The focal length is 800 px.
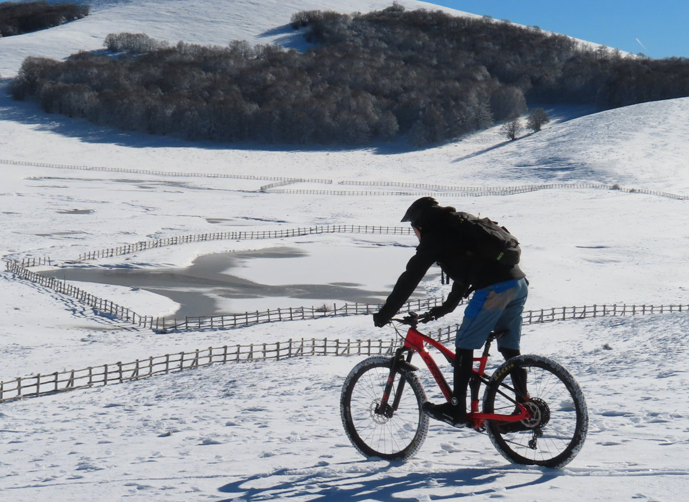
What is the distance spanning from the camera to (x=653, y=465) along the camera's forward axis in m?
6.90

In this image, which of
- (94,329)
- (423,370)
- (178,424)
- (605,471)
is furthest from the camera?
(94,329)

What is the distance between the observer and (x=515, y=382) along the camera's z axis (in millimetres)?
6635

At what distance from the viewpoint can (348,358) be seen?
1741 centimetres

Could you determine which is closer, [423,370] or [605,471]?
[605,471]

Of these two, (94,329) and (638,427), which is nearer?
(638,427)

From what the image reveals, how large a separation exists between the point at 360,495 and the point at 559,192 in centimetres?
6044

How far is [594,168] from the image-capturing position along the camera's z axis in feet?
248

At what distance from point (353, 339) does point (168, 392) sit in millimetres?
8634

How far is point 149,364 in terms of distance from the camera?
17.4 metres

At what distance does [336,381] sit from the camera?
13.8 m

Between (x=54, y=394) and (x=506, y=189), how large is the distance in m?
57.9

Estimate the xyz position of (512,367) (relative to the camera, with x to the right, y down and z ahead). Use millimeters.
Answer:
(1328, 927, 6635)

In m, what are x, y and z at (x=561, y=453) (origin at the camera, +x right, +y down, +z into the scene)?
(1.72, 1.61, 6.75)

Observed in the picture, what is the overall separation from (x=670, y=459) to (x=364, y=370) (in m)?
2.60

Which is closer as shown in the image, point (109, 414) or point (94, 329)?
point (109, 414)

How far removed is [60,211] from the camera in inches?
2005

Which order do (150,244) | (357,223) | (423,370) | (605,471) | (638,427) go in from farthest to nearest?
1. (357,223)
2. (150,244)
3. (423,370)
4. (638,427)
5. (605,471)

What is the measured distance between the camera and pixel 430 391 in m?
12.0

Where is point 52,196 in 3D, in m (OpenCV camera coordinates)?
(-20.92, -3.85, 55.93)

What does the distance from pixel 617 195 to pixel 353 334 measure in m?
43.4

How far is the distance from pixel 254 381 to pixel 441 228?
9101mm

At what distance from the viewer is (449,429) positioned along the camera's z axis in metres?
8.32
